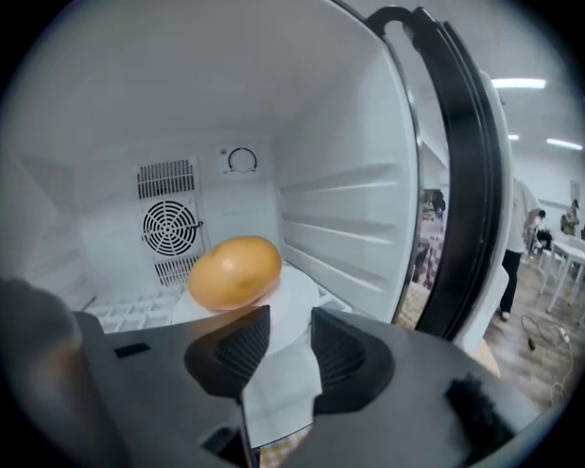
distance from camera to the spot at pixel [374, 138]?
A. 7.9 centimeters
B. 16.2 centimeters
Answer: A
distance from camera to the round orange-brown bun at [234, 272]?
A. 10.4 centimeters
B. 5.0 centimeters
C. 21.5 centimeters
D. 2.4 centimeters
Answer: A
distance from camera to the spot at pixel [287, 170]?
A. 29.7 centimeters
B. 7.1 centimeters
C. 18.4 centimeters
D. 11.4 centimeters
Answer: C
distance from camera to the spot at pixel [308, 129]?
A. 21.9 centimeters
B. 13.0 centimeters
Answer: B
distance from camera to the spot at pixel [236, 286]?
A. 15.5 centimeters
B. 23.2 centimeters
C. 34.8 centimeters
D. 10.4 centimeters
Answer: D
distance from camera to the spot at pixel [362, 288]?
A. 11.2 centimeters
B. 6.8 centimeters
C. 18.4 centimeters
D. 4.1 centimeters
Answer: A
